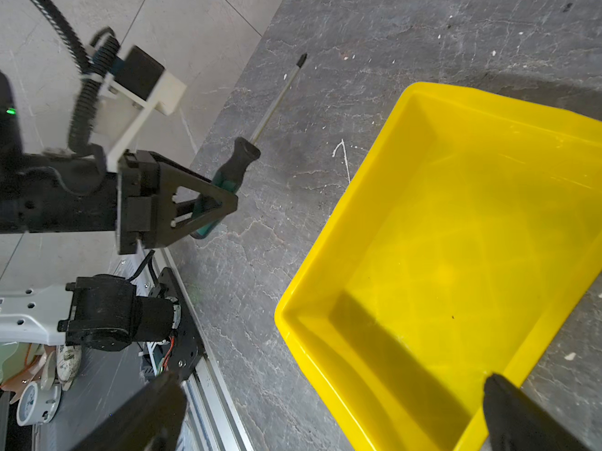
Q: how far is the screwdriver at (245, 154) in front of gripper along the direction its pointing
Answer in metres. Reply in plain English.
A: For the fingertips to be even with the screwdriver at (245, 154), the arm must advance 0.249 metres.
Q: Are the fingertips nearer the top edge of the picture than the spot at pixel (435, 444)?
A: Yes.
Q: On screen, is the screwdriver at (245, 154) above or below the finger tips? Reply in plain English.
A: In the frame, the screwdriver at (245, 154) is above the finger tips.
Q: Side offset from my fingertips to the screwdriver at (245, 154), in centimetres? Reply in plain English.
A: In the left-right direction, the screwdriver at (245, 154) is displaced from the claw by 8.8 centimetres to the left.
